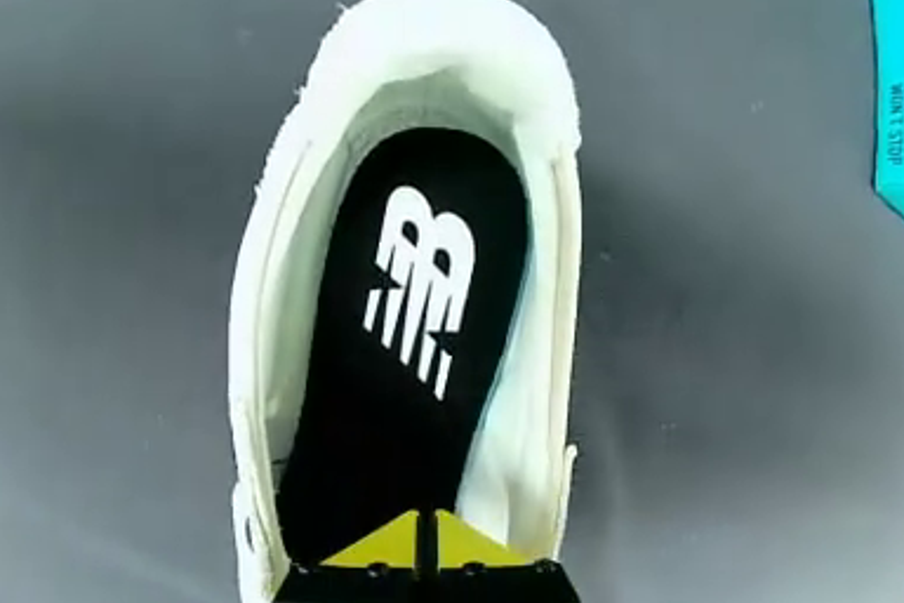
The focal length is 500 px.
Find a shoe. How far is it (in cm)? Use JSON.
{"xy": [401, 335], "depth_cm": 14.5}
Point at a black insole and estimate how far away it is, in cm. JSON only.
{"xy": [427, 253], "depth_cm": 14.0}
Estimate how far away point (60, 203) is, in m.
0.167
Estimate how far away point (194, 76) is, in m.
0.162
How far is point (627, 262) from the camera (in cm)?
18.8
